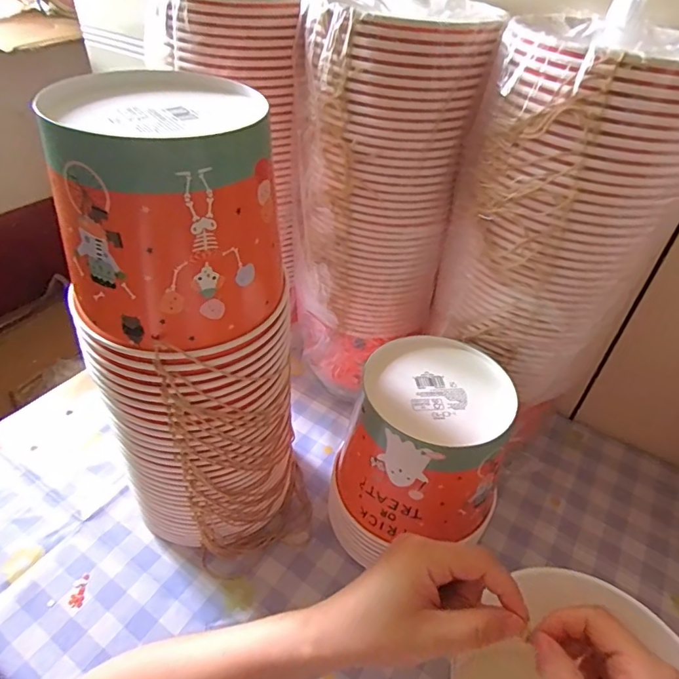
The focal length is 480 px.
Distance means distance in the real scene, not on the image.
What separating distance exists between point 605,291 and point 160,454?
1.248 feet

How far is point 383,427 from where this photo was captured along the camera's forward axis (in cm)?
38.3

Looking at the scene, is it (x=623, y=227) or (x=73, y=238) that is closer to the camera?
(x=73, y=238)

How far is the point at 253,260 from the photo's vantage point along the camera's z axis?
318 mm

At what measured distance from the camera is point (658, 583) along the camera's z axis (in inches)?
19.45

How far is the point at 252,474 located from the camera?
1.436 ft

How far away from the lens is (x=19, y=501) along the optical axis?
50.5cm

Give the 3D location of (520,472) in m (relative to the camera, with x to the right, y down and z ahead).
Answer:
(0.214, 0.158, 0.571)

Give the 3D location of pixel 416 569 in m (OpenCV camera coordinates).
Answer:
(0.043, 0.129, 0.270)

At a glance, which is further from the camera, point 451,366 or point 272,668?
point 451,366

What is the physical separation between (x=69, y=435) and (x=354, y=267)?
0.391m

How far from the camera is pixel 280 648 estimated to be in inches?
10.84

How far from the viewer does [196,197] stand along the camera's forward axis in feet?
0.881

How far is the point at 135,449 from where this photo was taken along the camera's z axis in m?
0.397

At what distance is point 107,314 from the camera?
309 mm

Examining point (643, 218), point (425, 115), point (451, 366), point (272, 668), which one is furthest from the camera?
point (451, 366)

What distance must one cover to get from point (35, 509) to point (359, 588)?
0.398m

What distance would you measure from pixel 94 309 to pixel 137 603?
11.56 inches

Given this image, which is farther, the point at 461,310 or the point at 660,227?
the point at 461,310

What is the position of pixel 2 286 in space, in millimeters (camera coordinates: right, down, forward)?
(-687, -109, 982)

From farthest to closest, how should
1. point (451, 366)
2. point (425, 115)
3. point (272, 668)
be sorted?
point (451, 366) > point (425, 115) > point (272, 668)

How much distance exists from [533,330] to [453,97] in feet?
0.673

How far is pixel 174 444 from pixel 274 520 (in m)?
0.184
